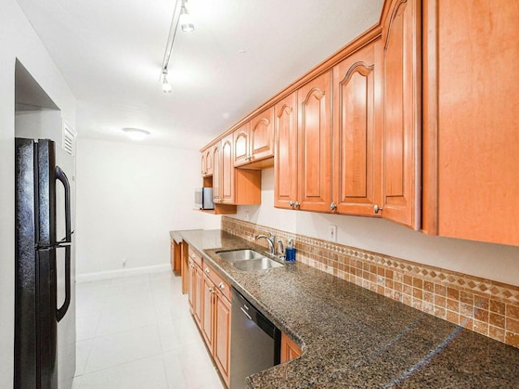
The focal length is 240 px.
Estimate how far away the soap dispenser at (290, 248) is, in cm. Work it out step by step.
Edges: (291, 238), (290, 262)
True size ≈ 20.2 cm
Size in the image = √((291 − 290)² + (262 − 238)²) = 24 px
Distance = focal length × true size / size in the image = 240 × 20.2 / 24 = 202.0 cm
